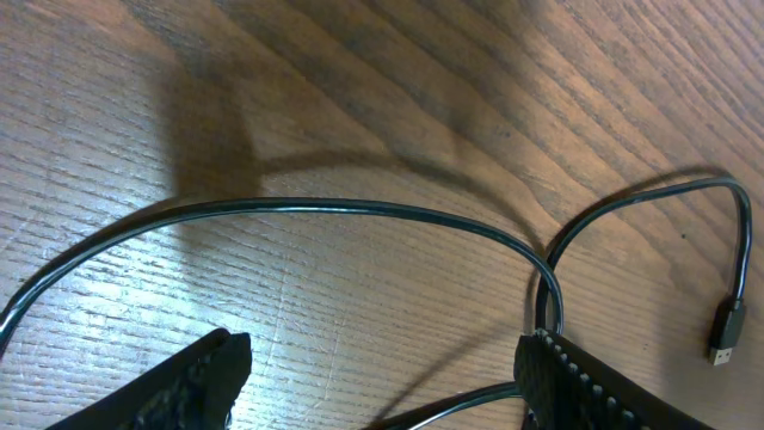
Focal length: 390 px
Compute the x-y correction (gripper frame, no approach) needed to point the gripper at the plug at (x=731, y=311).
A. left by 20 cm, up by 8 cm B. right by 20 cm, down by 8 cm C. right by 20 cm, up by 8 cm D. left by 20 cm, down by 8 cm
B.
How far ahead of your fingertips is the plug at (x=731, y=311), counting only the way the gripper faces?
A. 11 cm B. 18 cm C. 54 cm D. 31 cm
A.
